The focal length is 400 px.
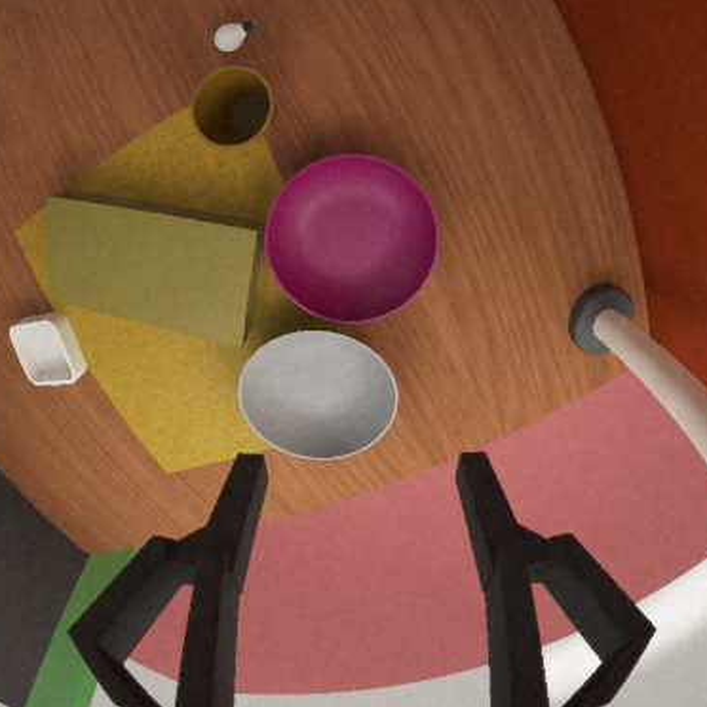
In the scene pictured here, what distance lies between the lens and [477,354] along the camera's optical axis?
1.449ft

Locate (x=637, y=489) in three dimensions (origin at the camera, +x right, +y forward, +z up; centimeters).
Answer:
(150.4, 167.4, -78.3)

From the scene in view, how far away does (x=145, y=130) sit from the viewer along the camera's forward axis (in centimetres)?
31.3

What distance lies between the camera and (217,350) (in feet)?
1.426

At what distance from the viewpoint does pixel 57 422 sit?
502 mm

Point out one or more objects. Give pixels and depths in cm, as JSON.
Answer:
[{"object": "bowl", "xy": [352, 238], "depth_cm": 37.0}, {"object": "cup", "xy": [232, 107], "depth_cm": 30.4}, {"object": "box", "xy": [154, 263], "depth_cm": 34.0}, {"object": "tray", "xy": [46, 348], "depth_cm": 43.3}, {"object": "bulb", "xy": [232, 35], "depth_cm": 25.4}]

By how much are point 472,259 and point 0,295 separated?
24.29 inches

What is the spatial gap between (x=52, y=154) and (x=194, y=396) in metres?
0.340

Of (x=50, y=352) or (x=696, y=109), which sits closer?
(x=696, y=109)

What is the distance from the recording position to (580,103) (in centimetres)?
30.1

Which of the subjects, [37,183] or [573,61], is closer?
[573,61]

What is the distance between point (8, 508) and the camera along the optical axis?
567 millimetres

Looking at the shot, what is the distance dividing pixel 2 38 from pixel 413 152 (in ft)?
1.745

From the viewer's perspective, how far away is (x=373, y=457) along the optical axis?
51.6 centimetres

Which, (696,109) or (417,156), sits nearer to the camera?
(696,109)

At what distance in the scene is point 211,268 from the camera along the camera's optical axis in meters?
0.345

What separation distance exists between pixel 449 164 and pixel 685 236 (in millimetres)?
257

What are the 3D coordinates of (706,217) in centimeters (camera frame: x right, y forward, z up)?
(32.0, 24.2, 10.9)
